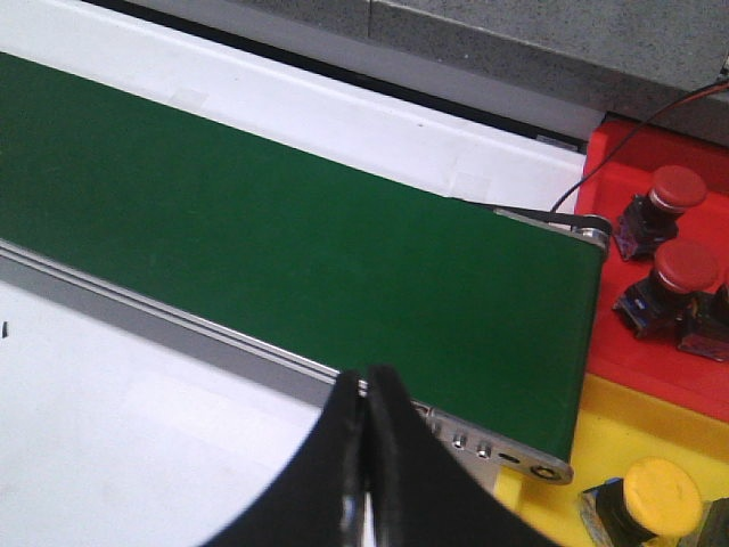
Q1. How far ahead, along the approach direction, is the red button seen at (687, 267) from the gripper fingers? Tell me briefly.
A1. The axial distance from the jaws to the red button seen at (687, 267) is 23.6 cm.

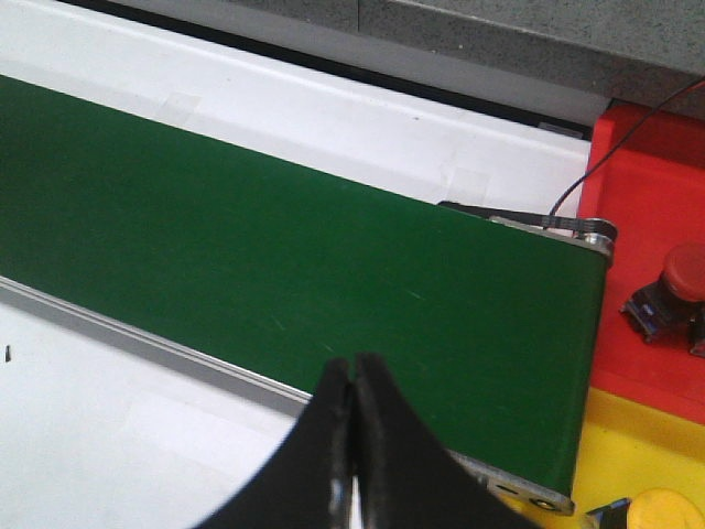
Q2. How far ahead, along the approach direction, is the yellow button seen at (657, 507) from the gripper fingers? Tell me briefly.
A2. The axial distance from the jaws to the yellow button seen at (657, 507) is 10.3 cm.

